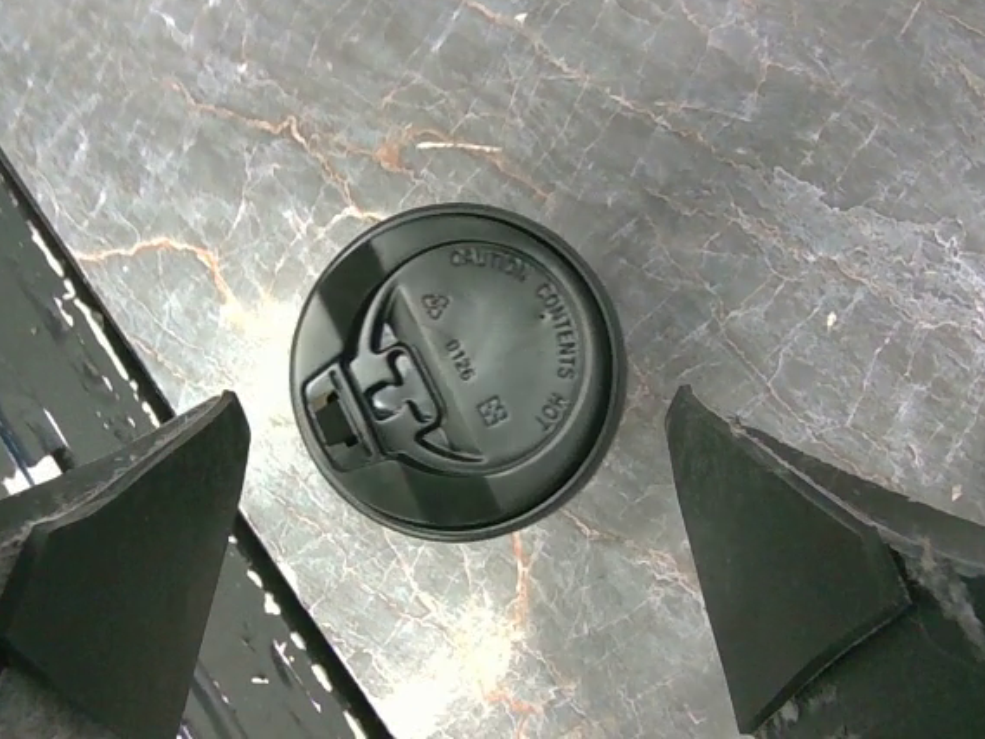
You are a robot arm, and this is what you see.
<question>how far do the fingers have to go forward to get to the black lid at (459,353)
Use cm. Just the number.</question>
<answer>3.2</answer>
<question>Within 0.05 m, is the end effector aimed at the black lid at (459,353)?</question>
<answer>Yes</answer>
